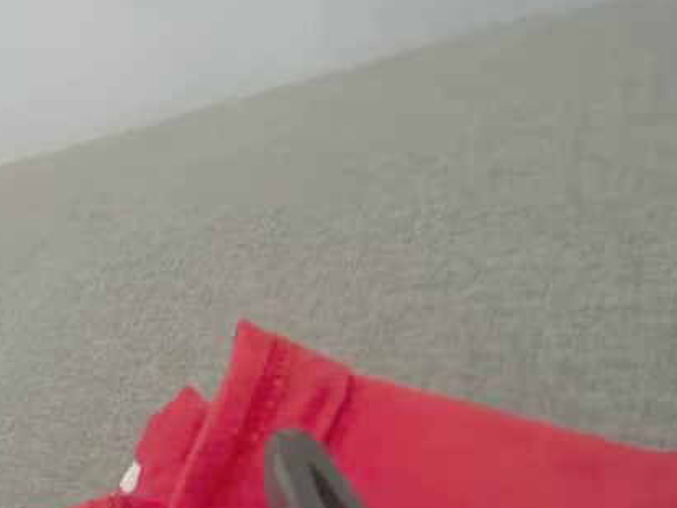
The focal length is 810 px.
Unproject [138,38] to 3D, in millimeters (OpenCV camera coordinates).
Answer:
(-134, -144, 569)

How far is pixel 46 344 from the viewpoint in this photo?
281mm

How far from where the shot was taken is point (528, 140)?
0.270m

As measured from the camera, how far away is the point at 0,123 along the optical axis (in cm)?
63.1

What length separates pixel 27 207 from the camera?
0.412m

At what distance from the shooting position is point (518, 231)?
233 mm

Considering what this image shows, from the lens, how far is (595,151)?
25.1 centimetres

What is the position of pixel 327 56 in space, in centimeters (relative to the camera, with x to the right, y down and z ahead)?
(-1.0, -11.9, 55.0)

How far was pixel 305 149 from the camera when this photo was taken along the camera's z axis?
32.8 centimetres

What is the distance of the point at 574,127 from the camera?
26.6cm

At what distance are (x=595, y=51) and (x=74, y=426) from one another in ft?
0.678

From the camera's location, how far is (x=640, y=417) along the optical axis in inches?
6.71

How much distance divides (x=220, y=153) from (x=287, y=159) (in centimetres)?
4.5

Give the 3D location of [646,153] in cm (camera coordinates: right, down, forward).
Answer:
(7.7, -2.3, 24.2)
